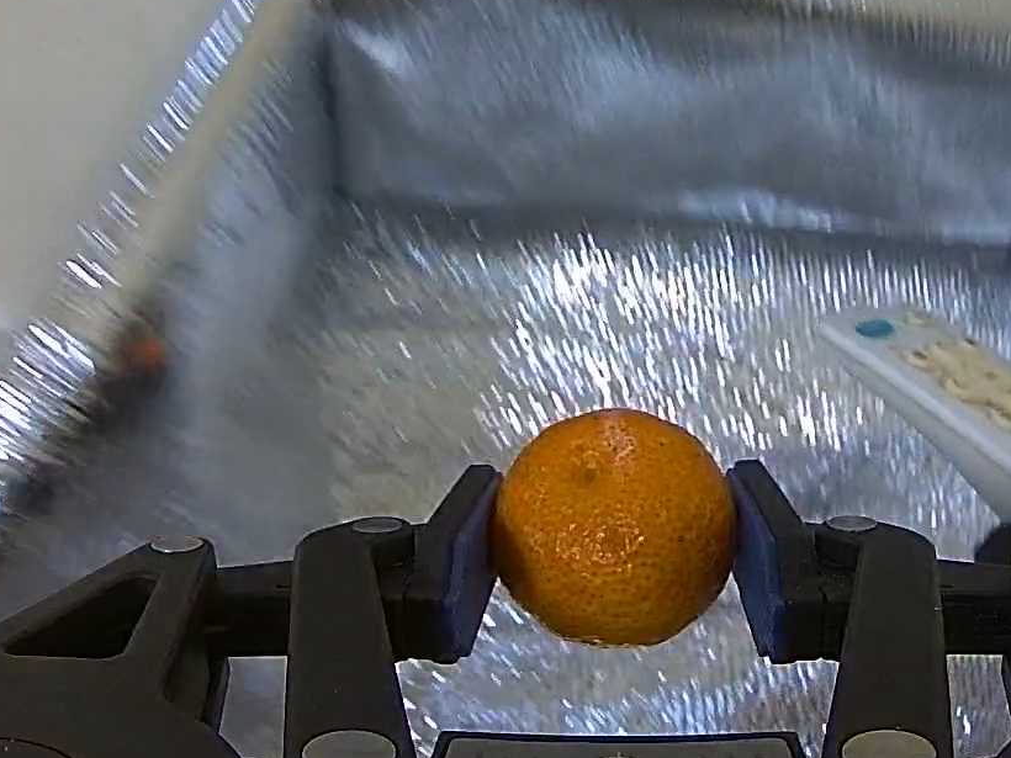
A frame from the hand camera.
[request] Does the width of the orange exceed 6 centimeters?
[reply] No.
[request] How far is the orange from me, looking through this camera? Reply in plain English.
[reply] It's 11.3 centimeters away.
[request] Estimate how far from the lens the bag is. Reply in plain English.
[reply] That's 25.9 centimeters.
[request] Kindly provide the distance between the bag at (741, 150) and the orange at (612, 525). Reply in plain English.
[reply] 16.3 centimeters
